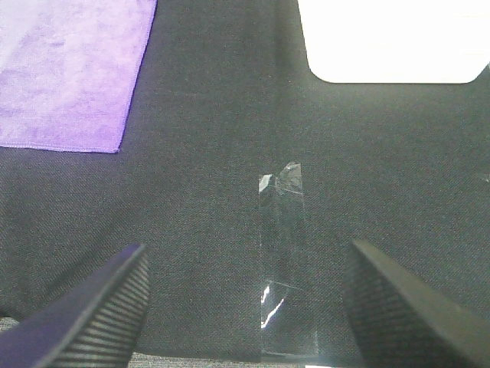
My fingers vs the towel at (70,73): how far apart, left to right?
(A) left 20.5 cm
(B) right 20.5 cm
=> A
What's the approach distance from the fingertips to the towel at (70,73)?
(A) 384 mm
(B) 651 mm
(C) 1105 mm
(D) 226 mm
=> A
